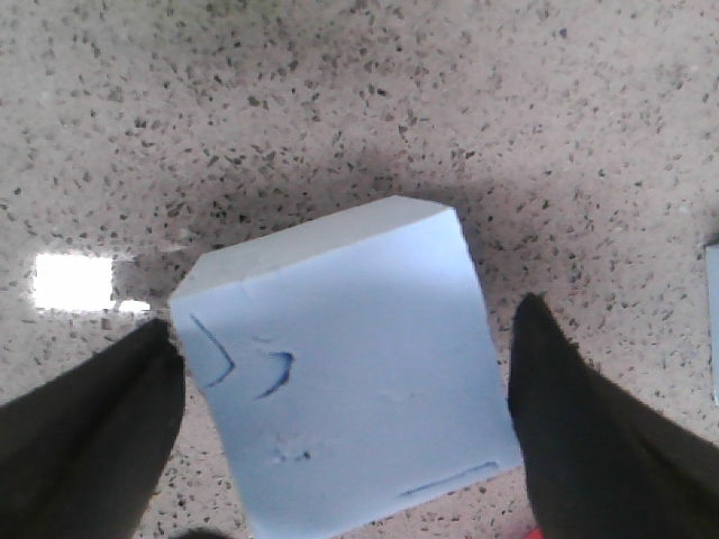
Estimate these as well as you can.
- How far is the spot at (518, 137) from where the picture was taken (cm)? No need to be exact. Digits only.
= 17
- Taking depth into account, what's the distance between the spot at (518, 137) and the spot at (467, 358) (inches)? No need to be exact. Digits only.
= 3
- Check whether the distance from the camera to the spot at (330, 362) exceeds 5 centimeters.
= yep
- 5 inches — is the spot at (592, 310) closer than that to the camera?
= nope
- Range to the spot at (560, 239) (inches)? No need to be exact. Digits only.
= 7
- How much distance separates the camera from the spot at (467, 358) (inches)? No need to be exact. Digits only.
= 5
